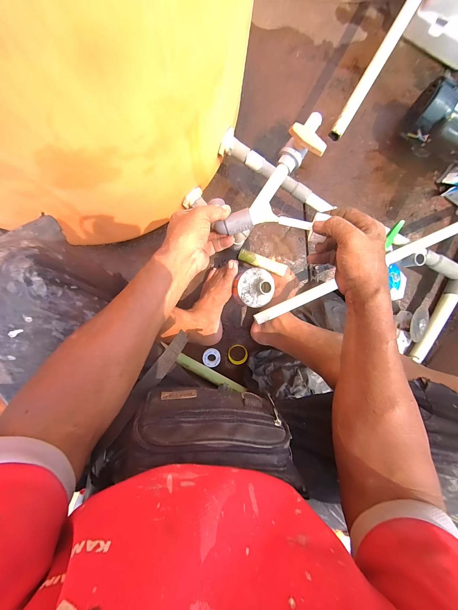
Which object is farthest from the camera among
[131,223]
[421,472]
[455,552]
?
[131,223]

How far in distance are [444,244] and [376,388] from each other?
689mm

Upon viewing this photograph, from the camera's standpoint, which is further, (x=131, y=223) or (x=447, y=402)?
(x=131, y=223)

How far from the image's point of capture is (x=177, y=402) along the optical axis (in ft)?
0.966

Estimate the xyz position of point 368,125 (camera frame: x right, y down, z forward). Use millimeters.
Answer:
(396, -509, 655)

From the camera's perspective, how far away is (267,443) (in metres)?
0.256

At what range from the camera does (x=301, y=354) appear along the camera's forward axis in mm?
524

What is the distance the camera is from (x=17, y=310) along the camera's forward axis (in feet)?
0.795

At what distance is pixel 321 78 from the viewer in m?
0.639

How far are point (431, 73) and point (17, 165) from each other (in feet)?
3.426

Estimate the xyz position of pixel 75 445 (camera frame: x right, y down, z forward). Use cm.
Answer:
(-15.1, 13.8, 22.7)

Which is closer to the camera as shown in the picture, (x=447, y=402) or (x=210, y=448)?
(x=210, y=448)

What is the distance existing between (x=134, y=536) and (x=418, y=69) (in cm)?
113.8

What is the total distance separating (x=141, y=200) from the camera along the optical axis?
1.464 feet

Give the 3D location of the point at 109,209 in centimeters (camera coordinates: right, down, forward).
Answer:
(-21.9, -17.6, 42.4)

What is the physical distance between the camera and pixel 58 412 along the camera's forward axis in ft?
0.725

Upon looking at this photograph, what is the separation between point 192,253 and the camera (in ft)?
1.049

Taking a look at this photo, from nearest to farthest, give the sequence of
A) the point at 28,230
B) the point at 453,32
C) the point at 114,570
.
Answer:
the point at 114,570 < the point at 28,230 < the point at 453,32

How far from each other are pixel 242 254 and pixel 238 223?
275 mm

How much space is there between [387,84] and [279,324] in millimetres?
751

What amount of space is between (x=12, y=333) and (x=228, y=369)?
0.524 m

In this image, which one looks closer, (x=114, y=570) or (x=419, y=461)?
(x=114, y=570)

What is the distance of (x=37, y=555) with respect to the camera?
14.6cm
